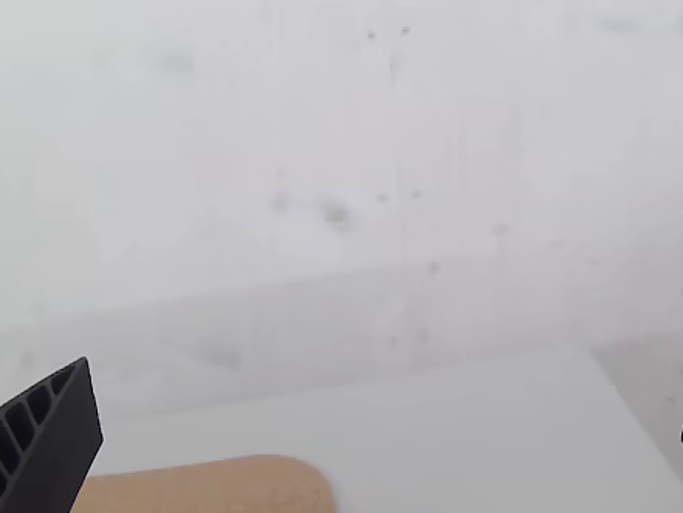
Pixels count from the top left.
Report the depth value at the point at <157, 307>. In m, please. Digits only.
0.753

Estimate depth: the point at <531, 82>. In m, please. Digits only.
0.716

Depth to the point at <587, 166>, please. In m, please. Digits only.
0.759

